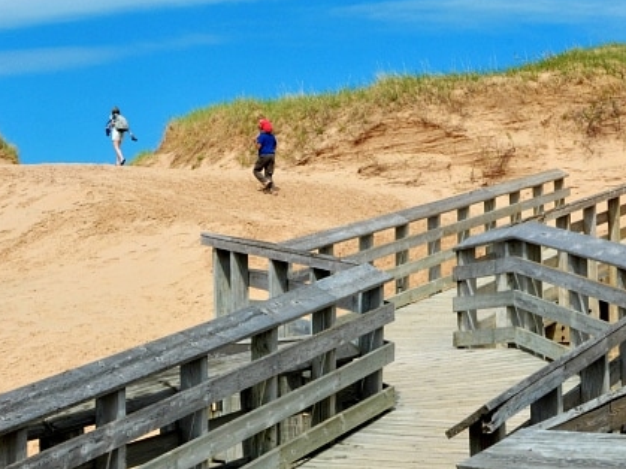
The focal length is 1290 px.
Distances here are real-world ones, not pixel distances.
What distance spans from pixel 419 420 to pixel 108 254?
11.8m

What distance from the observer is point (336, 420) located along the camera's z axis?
9.92 m

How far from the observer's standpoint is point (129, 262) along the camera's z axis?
68.2 ft

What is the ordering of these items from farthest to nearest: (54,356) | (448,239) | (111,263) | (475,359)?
(448,239) > (111,263) > (54,356) > (475,359)

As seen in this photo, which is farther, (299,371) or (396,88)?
(396,88)

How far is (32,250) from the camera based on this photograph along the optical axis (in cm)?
2229

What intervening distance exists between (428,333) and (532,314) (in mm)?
1873

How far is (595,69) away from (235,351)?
24.8 meters

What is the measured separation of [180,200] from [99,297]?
448cm

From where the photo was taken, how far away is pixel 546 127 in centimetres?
3144

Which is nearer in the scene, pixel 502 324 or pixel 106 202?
pixel 502 324

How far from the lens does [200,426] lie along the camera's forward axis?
826cm

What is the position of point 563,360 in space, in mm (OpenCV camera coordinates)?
(1524, 766, 7795)

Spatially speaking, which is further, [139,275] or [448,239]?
[448,239]

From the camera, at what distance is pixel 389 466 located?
30.3ft

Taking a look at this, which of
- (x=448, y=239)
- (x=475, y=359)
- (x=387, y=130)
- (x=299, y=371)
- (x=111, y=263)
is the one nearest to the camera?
(x=299, y=371)

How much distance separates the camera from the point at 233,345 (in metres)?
10.7

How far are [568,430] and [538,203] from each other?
603 inches

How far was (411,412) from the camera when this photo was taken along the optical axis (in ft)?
34.9

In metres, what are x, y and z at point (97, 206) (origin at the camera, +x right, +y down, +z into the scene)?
(-3.86, -0.49, 23.36)

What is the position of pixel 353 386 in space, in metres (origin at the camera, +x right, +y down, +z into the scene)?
(0.33, 1.25, 10.64)

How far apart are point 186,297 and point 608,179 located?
43.5 feet

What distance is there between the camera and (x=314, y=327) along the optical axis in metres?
9.94
